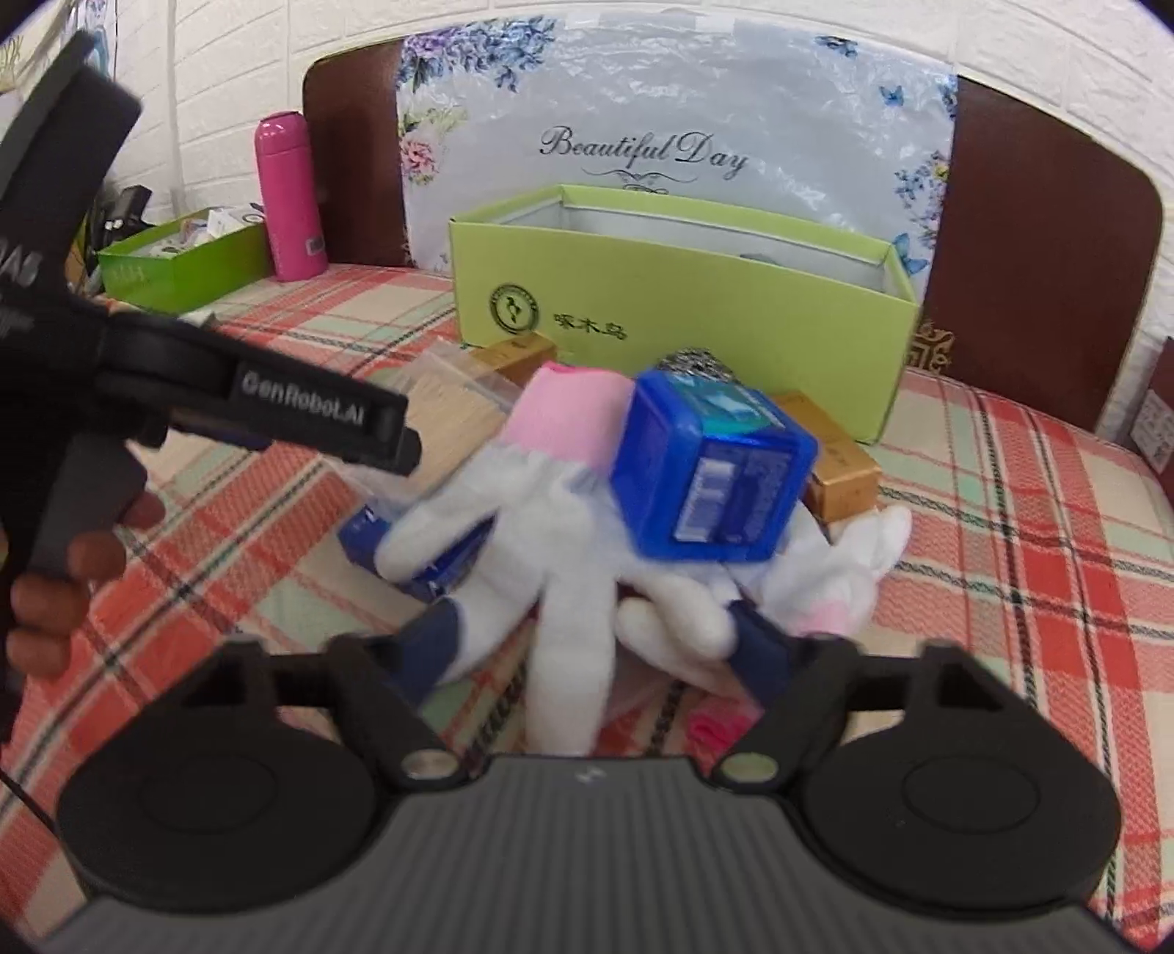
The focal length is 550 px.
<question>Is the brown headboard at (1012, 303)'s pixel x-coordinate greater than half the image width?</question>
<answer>Yes</answer>
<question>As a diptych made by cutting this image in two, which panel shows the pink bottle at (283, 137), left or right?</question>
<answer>Left</answer>
